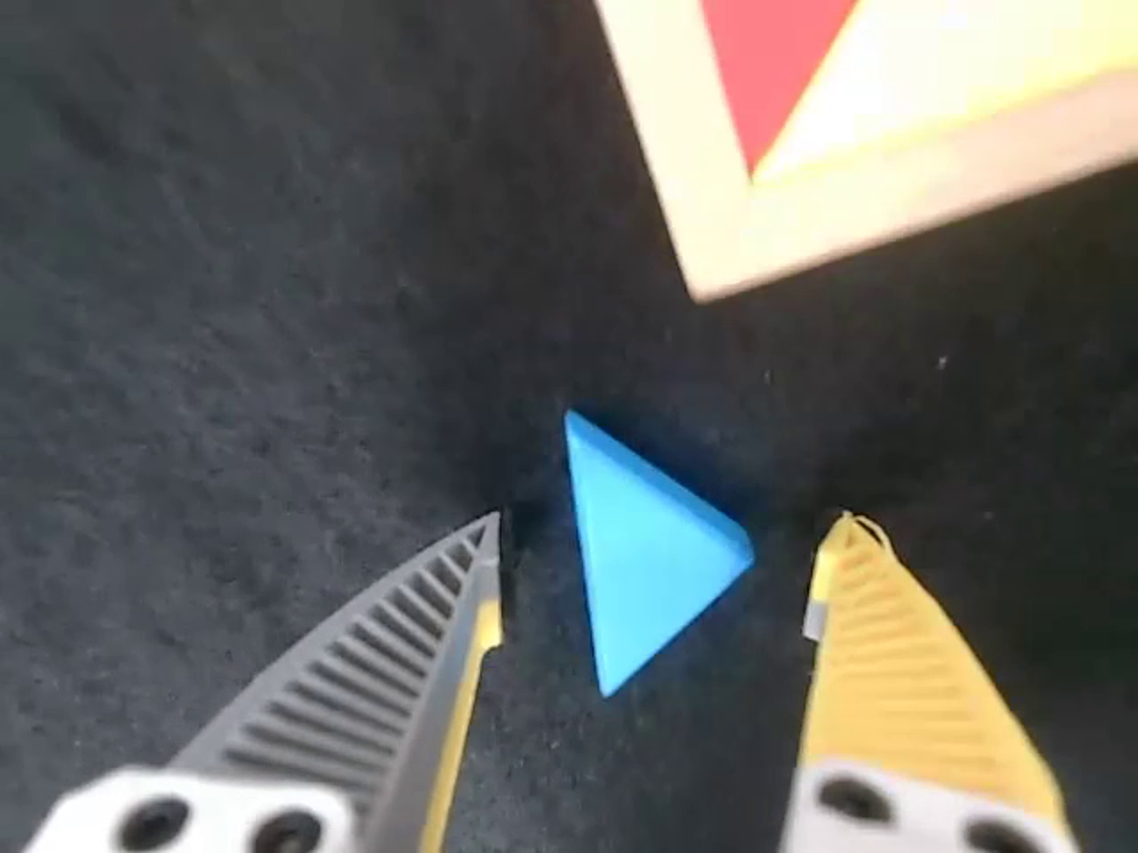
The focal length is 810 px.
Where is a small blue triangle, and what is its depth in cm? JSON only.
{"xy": [649, 550], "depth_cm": 11.9}
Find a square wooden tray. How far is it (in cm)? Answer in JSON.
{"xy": [854, 199], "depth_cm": 10.1}
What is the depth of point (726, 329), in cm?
11.2
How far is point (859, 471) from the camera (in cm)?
12.3
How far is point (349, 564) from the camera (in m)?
0.13
